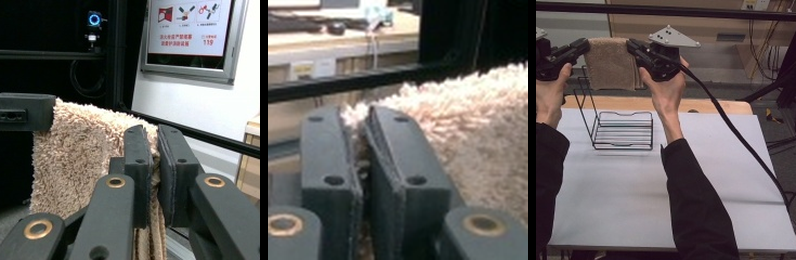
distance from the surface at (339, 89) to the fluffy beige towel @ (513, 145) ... 1.06 m.
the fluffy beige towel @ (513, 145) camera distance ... 0.17 m.
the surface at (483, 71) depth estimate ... 1.52 m.
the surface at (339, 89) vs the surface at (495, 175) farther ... The surface at (339, 89).
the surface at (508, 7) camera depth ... 1.48 m.
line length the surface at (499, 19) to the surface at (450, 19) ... 0.15 m.
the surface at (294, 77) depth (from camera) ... 1.47 m.
